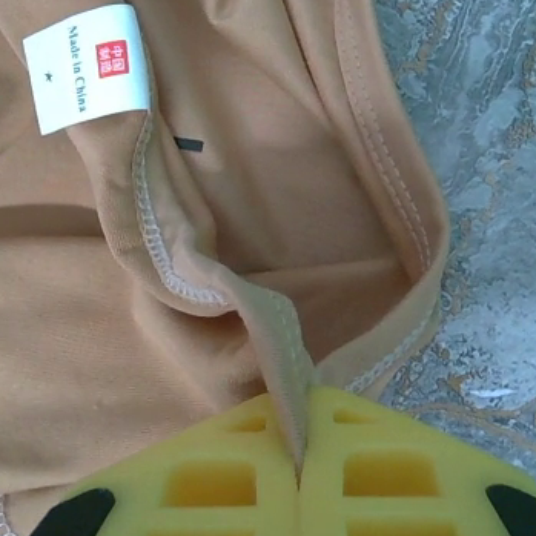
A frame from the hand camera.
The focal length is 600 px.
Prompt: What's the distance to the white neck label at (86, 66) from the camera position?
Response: 0.145 m.

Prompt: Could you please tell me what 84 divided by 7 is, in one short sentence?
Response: 84 divided by 7 is 12.

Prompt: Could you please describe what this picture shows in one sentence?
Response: A yellow gripper is pinching the edge of a tan fabric item with a white label, which lies on a blue-grey marbled surface.

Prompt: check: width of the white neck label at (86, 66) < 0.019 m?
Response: No.

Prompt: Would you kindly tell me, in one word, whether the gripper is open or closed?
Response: Closed

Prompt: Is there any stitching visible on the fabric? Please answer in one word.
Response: Yes

